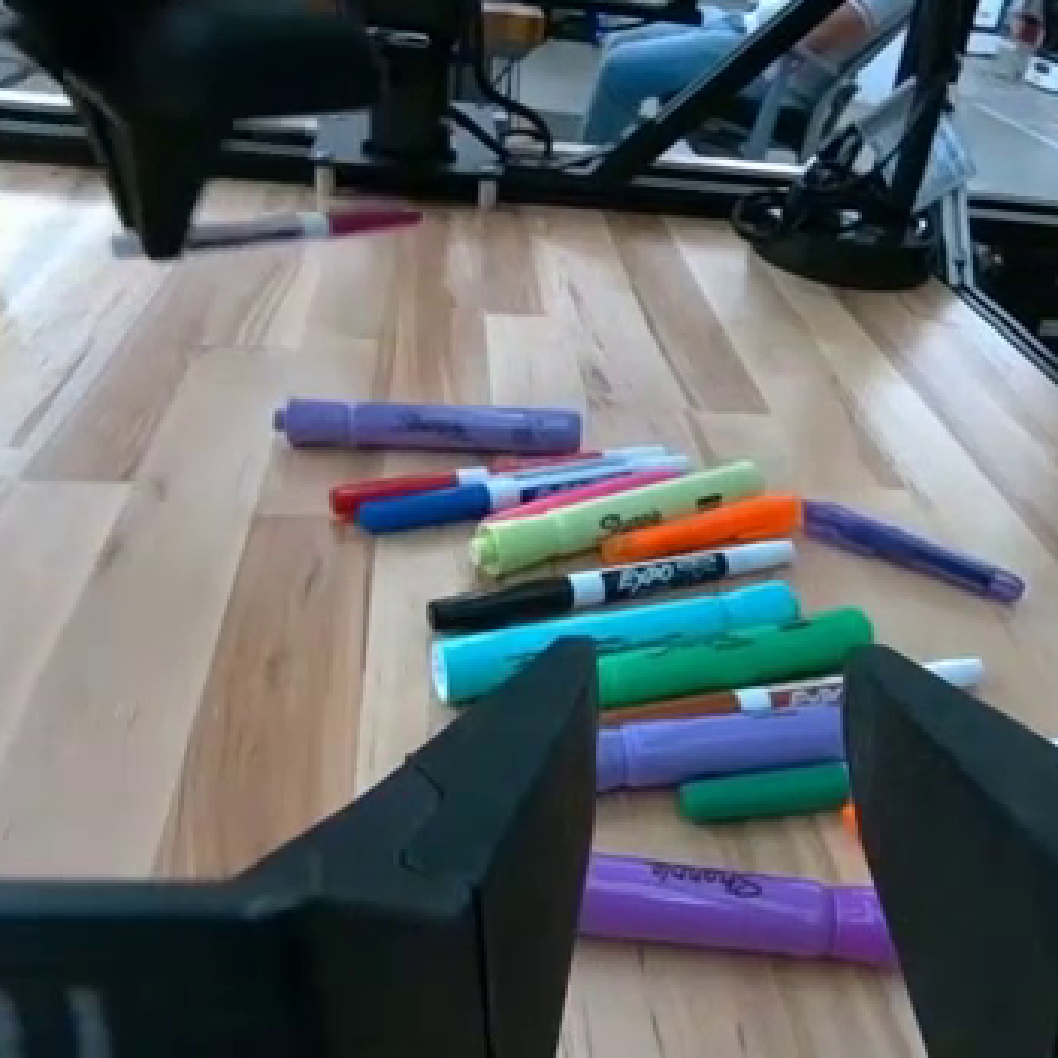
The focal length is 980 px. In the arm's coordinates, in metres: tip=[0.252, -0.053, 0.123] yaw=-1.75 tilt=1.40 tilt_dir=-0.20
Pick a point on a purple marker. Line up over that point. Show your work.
Purple marker: at (654, 902)
Going straight down, the gripper lands: below the picture
Error right in the picture ~ 0.006 m
Error up in the picture ~ 0.069 m
Picture right, in the arm's axes = (cos(yaw), sin(yaw)) = (cos(-1.75), sin(-1.75)) = (-0.178, -0.984)
Picture up, in the arm's axes = (-sin(yaw), cos(yaw)) = (0.984, -0.178)
Move = error right * picture right + error up * picture up = 0.006 * (-0.178, -0.984) + 0.069 * (0.984, -0.178) = (0.067, -0.018) m
New position = tip + move = (0.252, -0.053) + (0.067, -0.018) = (0.319, -0.071) m
Distance to move = sqrt(0.067**2 + (-0.018)**2) = 0.069 m
Lined up already (within 0.02 m)? 0.069 >= 0.02, so no
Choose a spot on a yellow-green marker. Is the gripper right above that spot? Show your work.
Yellow-green marker: at (512, 545)
Going straight down, the gripper lands: below the picture
Error right in the picture ~ -0.045 m
Error up in the picture ~ 0.207 m
Picture right, in the arm's axes = (cos(yaw), sin(yaw)) = (cos(-1.75), sin(-1.75)) = (-0.178, -0.984)
Picture up, in the arm's axes = (-sin(yaw), cos(yaw)) = (0.984, -0.178)
Move = error right * picture right + error up * picture up = -0.045 * (-0.178, -0.984) + 0.207 * (0.984, -0.178) = (0.212, 0.007) m
New position = tip + move = (0.252, -0.053) + (0.212, 0.007) = (0.464, -0.046) m
Distance to move = sqrt(0.212**2 + 0.007**2) = 0.212 m
Lined up (within 0.02 m)? 0.212 >= 0.02, so no
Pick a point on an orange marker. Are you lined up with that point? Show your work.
Orange marker: at (754, 518)
Going straight down, the gripper lands: below the picture
Error right in the picture ~ 0.044 m
Error up in the picture ~ 0.247 m
Picture right, in the arm's axes = (cos(yaw), sin(yaw)) = (cos(-1.75), sin(-1.75)) = (-0.178, -0.984)
Picture up, in the arm's axes = (-sin(yaw), cos(yaw)) = (0.984, -0.178)
Move = error right * picture right + error up * picture up = 0.044 * (-0.178, -0.984) + 0.247 * (0.984, -0.178) = (0.235, -0.087) m
New position = tip + move = (0.252, -0.053) + (0.235, -0.087) = (0.487, -0.140) m
Distance to move = sqrt(0.235**2 + (-0.087)**2) = 0.251 m
Lined up (within 0.02 m)? 0.251 >= 0.02, so no
